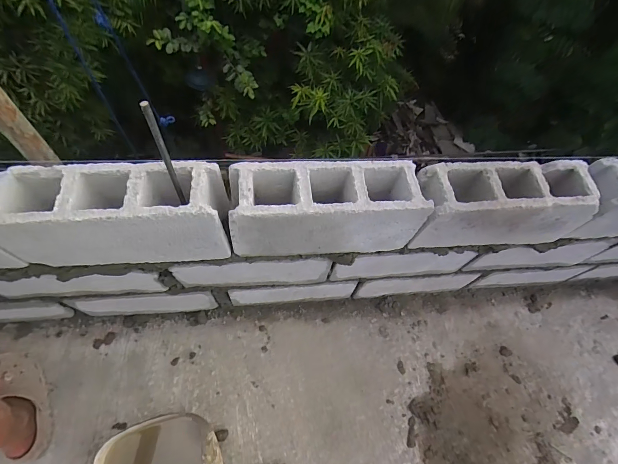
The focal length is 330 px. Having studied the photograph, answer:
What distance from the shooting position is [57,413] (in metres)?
0.919

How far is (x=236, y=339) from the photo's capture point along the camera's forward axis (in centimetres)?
106.5

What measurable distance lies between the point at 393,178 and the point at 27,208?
0.675 m

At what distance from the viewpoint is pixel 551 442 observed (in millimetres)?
1002

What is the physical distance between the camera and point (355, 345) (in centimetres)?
108.6

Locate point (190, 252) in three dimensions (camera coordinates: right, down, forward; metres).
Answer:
(-0.250, 0.043, 0.691)

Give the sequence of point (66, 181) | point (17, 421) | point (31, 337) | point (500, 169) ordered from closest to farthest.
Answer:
point (66, 181)
point (500, 169)
point (17, 421)
point (31, 337)

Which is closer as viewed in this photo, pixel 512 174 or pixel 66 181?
pixel 66 181

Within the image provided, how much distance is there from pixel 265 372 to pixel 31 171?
2.604 feet

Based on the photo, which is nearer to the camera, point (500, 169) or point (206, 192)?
point (206, 192)

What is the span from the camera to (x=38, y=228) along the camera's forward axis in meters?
0.556

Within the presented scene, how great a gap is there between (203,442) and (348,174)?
0.731m

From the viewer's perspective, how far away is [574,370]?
109.8 centimetres

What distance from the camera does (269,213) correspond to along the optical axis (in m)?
0.594

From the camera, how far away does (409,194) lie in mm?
648

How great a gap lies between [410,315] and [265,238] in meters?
0.706

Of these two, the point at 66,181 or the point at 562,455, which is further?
the point at 562,455

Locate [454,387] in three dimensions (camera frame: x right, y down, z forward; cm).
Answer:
(46.6, 49.8, 104.6)

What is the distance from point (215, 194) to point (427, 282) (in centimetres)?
75.9

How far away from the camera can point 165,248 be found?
66.4 cm

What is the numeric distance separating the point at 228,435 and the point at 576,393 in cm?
111.7

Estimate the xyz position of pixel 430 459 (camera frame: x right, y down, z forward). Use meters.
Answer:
(0.357, 0.667, 0.959)

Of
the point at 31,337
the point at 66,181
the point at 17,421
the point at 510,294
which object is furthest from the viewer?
the point at 510,294
